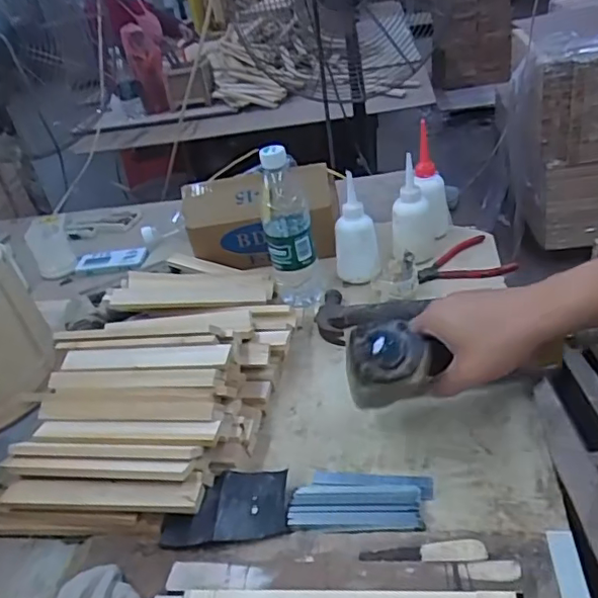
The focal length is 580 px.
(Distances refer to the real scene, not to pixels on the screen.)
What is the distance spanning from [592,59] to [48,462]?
1.71 meters

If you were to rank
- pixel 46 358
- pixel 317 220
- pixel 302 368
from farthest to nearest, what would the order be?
pixel 317 220, pixel 46 358, pixel 302 368

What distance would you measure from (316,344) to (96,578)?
0.37 meters

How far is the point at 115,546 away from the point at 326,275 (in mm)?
489

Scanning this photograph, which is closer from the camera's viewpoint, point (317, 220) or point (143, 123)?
point (317, 220)

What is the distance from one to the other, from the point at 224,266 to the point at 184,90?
46.66 inches

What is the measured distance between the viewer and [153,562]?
1.726 ft

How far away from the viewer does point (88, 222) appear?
1188 millimetres

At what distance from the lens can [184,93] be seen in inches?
74.39

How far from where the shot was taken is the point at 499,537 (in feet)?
1.57

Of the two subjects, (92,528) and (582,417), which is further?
(582,417)

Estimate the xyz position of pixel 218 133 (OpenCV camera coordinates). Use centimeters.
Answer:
(-24.6, -50.5, 175.6)

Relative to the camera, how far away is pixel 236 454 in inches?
23.31

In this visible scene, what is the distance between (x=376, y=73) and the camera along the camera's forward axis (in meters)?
1.63

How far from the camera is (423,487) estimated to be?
537mm

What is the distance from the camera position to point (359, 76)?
4.731 feet

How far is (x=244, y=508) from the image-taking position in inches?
21.32

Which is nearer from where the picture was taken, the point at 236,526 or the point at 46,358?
the point at 236,526

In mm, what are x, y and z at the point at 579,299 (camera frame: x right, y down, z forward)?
(210, 0, 428)

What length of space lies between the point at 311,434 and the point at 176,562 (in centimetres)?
19.2

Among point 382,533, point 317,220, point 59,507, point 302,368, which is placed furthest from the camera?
point 317,220

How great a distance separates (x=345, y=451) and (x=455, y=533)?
5.67 inches

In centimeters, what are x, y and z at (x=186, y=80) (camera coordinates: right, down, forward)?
(-37.1, -72.2, 190.9)
